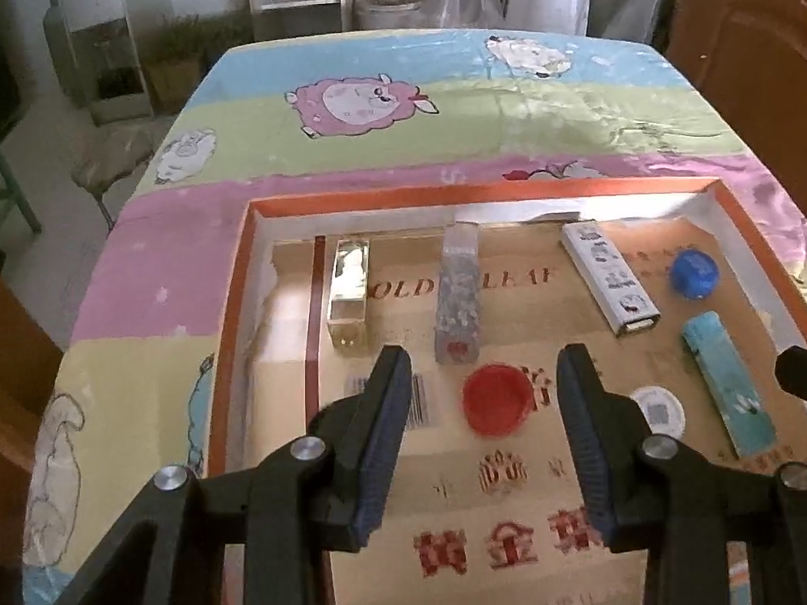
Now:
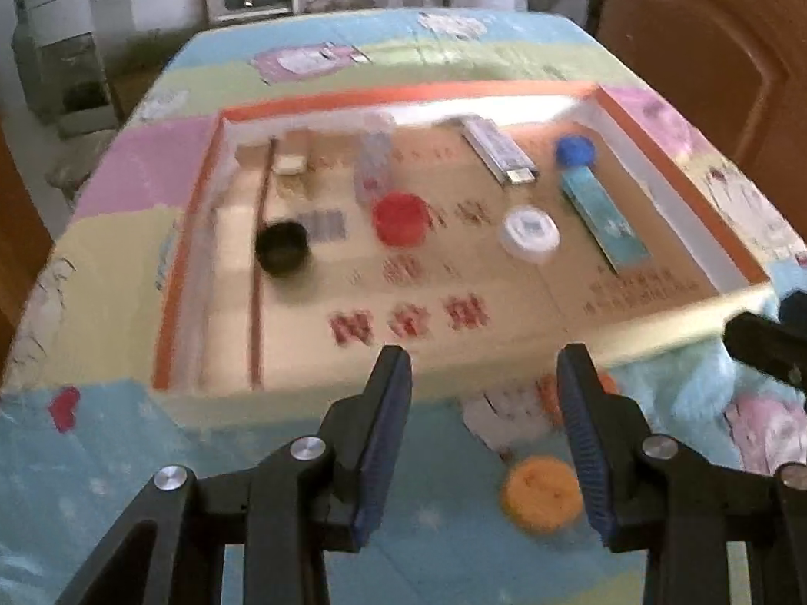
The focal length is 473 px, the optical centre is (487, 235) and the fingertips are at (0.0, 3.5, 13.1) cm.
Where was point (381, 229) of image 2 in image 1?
[472, 414]
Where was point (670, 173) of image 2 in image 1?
[789, 295]
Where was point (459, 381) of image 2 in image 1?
out of view
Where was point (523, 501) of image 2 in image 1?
out of view
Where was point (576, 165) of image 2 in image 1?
[698, 301]
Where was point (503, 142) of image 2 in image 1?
[614, 265]
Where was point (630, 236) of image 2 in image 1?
[758, 411]
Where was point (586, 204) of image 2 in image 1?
[711, 364]
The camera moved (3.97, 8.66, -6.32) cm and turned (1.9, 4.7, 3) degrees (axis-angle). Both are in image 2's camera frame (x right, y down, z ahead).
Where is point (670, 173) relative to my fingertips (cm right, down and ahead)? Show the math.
In image 1: (789, 295)
Lens distortion: too large to triangulate
Estimated depth ~ 29.9 cm
Right of the camera ~ 12.3 cm
Down from the camera ~ -4.2 cm
Offset = (right, down, depth) - fingertips = (12.3, -4.2, 29.9) - (0.0, 3.5, 13.1) = (12.3, -7.7, 16.8) cm
Between the fingers? no
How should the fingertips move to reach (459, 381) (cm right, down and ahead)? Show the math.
In image 1: out of view, so can't triangulate
Estimated depth ~ 18.2 cm
Right of the camera ~ -1.1 cm
Down from the camera ~ 5.8 cm
Offset = (right, down, depth) - fingertips = (-1.1, 5.8, 18.2) - (0.0, 3.5, 13.1) = (-1.1, 2.3, 5.1) cm
Between the fingers? no
